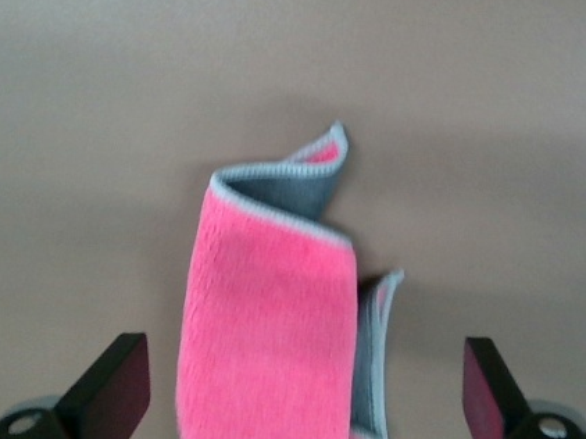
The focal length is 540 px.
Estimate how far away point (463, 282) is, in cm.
27.3
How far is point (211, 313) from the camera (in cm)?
24.4
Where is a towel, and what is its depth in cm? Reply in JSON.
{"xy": [282, 346], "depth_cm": 25.2}
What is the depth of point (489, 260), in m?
0.271
